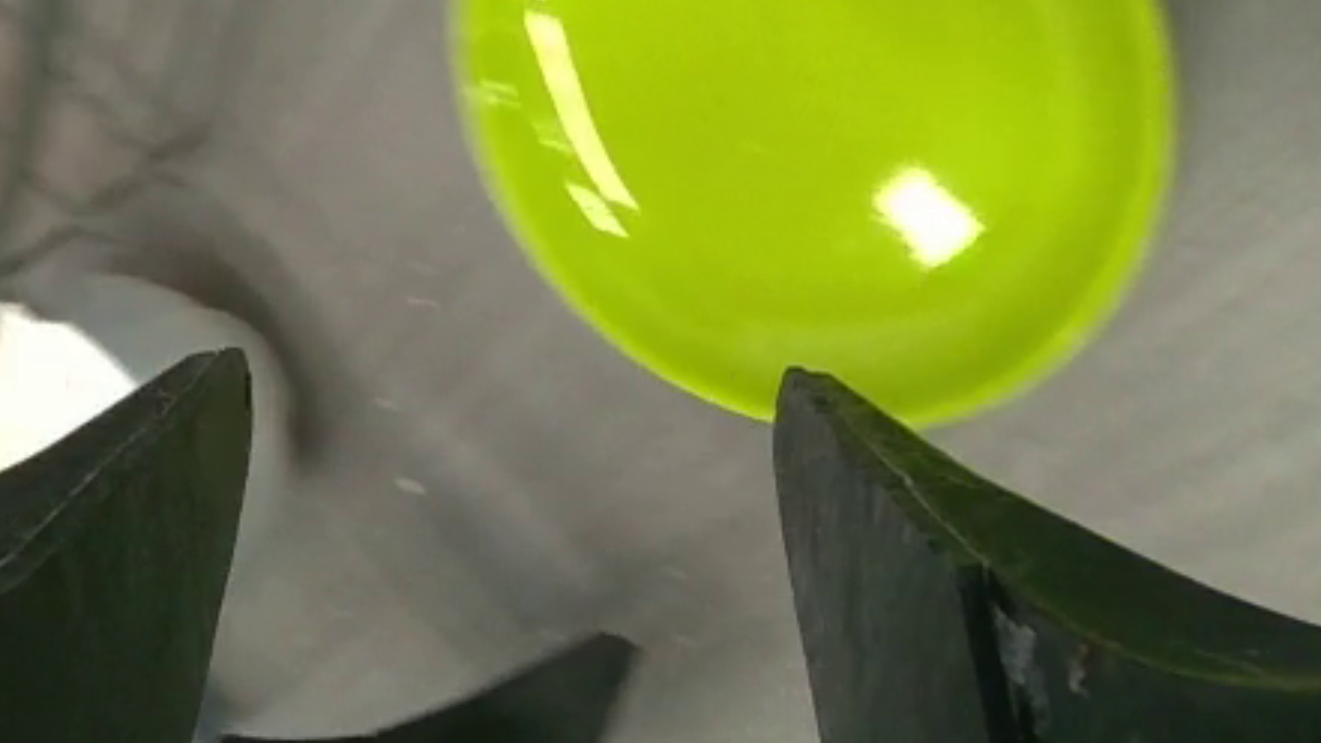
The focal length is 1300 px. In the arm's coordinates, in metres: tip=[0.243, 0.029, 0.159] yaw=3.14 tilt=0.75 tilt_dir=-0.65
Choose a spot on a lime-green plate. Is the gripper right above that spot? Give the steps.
Lime-green plate: pixel (816, 70)
Going straight down, the gripper lands at: (947, 72)
Gap right in the image ≈ -0.026 m
Gap up in the image ≈ -0.005 m
Image right, in the arm's axes = (cos(yaw), sin(yaw)) = (cos(3.14), sin(3.14)) = (-1.000, 0.002)
Image up, in the arm's axes = (-sin(yaw), cos(yaw)) = (-0.002, -1.000)
Move = gap right × image right + gap up × image up = -0.026 × (-1.000, 0.002) + (-0.005) × (-0.002, -1.000) = (0.026, 0.005) m
Goal = tip + move = (0.243, 0.029) + (0.026, 0.005) = (0.269, 0.034) m
Length of the move = √(0.026² + 0.005²) = 0.026 m
Lined up (within 0.02 m)? 0.026 ≥ 0.02, so no
